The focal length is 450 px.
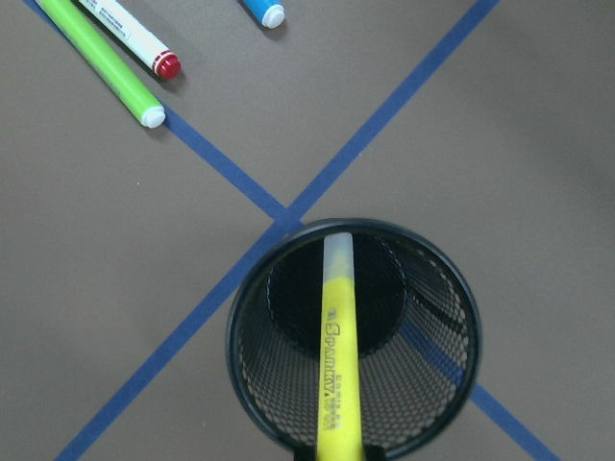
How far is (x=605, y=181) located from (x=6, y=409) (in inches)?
14.55

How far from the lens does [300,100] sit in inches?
10.32

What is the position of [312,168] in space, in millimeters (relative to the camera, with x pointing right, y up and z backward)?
(3, 37, -260)

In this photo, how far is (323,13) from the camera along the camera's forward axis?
265 millimetres

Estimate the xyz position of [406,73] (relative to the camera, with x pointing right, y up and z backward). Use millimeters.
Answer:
(58, 94, -262)

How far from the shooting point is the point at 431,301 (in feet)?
0.757

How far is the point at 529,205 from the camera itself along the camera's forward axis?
0.845ft

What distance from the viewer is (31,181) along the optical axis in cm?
26.1

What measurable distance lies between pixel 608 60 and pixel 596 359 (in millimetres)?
175

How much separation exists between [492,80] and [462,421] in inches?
7.78

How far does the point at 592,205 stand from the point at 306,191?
0.166 metres

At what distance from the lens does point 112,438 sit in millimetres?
252

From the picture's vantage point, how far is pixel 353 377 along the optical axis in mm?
173

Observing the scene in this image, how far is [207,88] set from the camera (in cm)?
26.3

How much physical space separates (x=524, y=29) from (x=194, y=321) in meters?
0.258

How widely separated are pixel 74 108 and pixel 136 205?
7.0 cm

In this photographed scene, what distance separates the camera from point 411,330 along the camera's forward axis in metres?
0.244

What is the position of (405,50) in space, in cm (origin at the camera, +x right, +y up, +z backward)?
(5.8, 10.7, -26.3)
